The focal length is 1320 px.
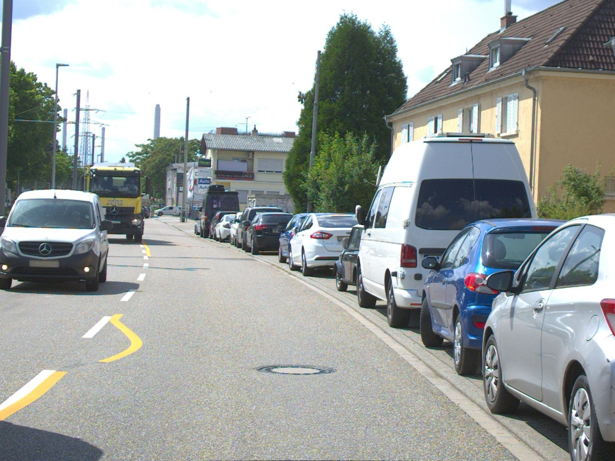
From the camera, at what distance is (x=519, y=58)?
51795mm

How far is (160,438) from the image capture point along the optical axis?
8.54m

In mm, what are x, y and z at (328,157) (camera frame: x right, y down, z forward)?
(1191, -4193, 75729)

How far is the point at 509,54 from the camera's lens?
173ft

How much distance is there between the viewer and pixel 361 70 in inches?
3114

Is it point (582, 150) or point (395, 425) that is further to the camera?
point (582, 150)

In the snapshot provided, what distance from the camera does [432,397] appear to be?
1083 centimetres

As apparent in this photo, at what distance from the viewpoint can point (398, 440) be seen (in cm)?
871

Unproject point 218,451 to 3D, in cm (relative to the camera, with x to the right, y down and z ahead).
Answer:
(-55, 137, 818)

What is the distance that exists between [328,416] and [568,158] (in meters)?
35.3

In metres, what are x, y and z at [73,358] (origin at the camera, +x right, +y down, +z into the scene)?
(-2.29, 1.25, 12.90)

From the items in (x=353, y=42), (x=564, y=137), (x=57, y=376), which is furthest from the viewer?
(x=353, y=42)

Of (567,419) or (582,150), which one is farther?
(582,150)

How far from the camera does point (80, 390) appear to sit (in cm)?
1086

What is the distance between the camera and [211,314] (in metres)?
18.4

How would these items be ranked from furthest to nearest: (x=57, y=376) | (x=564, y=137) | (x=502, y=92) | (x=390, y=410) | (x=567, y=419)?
(x=502, y=92), (x=564, y=137), (x=57, y=376), (x=390, y=410), (x=567, y=419)

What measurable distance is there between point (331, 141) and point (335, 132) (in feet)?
9.13

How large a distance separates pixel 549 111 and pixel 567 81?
1150mm

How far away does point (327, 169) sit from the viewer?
74669 mm

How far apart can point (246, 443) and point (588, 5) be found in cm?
4387

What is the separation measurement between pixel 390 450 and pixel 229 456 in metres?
1.07

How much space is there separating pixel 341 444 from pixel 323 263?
21109 mm

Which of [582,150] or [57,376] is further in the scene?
[582,150]
